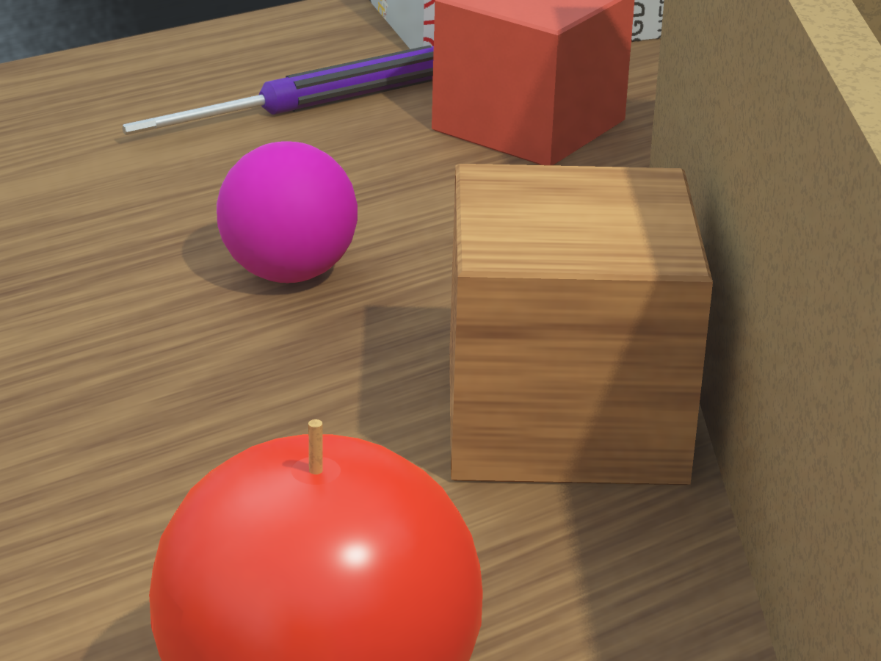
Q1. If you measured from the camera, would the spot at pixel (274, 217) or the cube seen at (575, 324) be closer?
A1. cube seen at (575, 324)

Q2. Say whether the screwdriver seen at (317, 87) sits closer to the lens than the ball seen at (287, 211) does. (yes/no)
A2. no

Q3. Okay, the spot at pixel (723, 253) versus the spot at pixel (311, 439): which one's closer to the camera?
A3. spot at pixel (311, 439)

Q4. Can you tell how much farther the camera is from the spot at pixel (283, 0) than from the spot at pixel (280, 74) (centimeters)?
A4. 176.6

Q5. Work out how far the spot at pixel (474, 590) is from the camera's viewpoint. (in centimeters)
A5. 35.4

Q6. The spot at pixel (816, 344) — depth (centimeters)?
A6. 36.1

